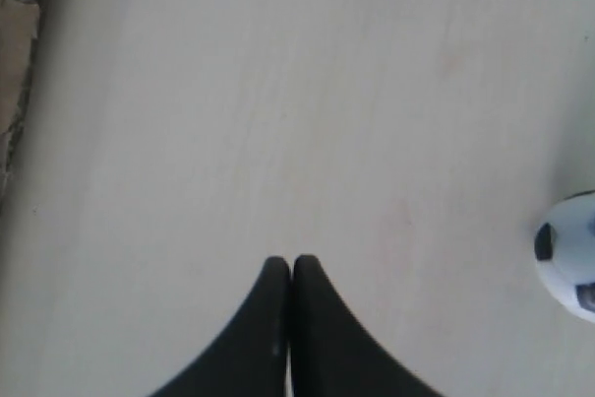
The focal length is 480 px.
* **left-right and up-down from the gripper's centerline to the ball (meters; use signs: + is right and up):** 0.070, 0.012
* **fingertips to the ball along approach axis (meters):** 0.006
